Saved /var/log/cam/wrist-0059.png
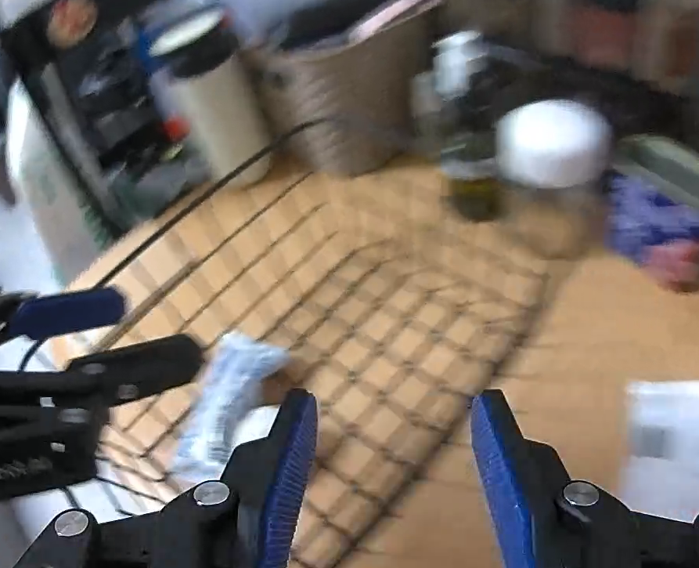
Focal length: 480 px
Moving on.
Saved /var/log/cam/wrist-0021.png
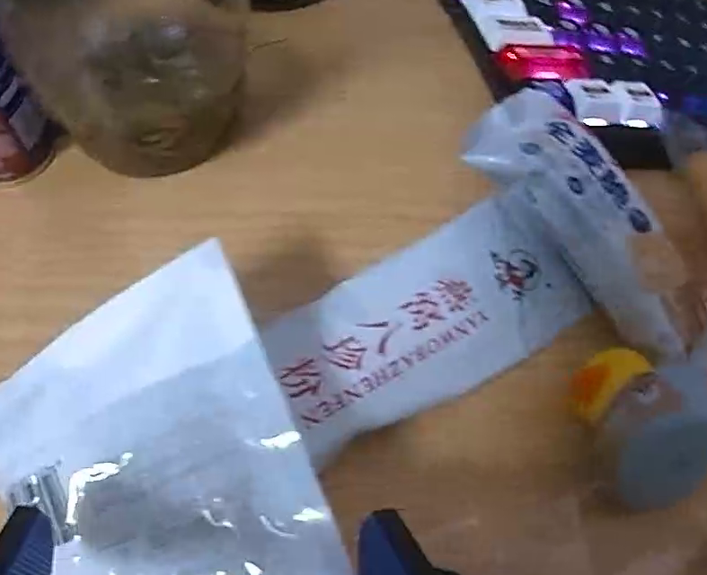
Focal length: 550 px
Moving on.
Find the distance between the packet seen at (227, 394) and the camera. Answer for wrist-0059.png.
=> 298 mm.
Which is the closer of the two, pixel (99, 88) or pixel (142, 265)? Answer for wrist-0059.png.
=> Pixel (142, 265).
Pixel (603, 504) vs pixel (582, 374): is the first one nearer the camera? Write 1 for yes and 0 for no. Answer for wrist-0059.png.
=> 1
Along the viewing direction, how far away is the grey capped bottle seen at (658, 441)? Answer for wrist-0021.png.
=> 123 mm.
